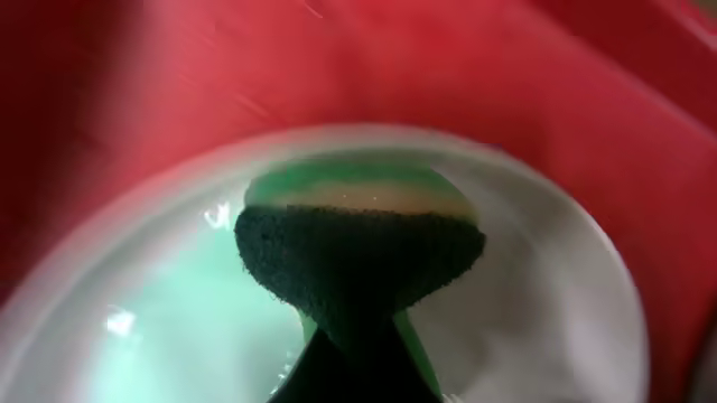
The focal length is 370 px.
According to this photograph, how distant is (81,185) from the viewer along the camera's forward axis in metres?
0.092

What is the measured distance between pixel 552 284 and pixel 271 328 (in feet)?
0.315

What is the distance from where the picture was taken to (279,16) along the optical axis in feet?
0.302

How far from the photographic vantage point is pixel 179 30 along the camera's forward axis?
8.8 centimetres

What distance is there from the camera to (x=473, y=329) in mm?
122

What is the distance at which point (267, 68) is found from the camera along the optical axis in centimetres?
9.4

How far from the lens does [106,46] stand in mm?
86

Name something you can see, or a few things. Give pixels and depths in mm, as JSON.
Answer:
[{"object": "dark sponge", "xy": [359, 263], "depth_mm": 75}]

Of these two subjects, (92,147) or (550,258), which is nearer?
(92,147)

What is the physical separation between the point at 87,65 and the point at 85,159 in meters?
0.023

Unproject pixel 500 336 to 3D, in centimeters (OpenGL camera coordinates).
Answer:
(4.9, -4.6, -12.5)

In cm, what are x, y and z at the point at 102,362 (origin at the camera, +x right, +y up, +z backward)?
(-7.3, -4.5, -10.2)

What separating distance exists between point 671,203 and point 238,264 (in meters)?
0.152

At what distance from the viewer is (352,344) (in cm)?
7.2

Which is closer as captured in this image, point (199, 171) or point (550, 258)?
point (199, 171)

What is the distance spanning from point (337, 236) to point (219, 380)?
0.232 feet

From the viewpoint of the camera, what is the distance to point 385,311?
77 mm

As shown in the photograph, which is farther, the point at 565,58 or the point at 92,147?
the point at 565,58
